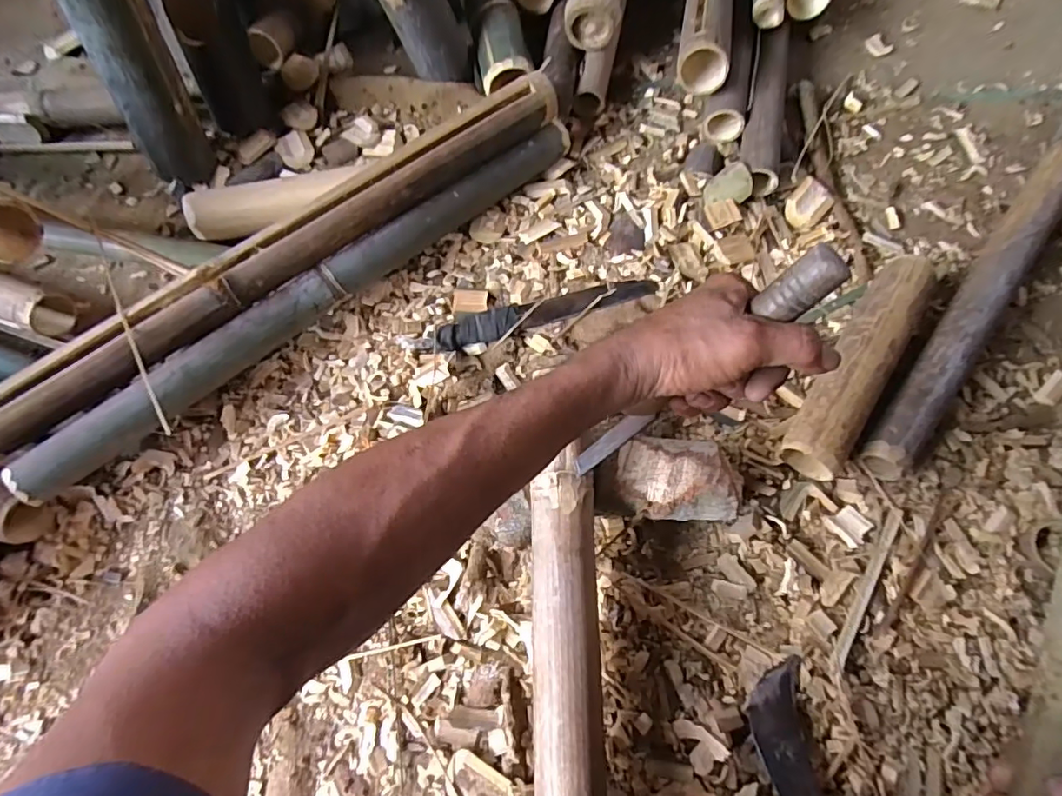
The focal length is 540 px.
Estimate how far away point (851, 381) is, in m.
0.525
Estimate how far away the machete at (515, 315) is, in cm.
59.8
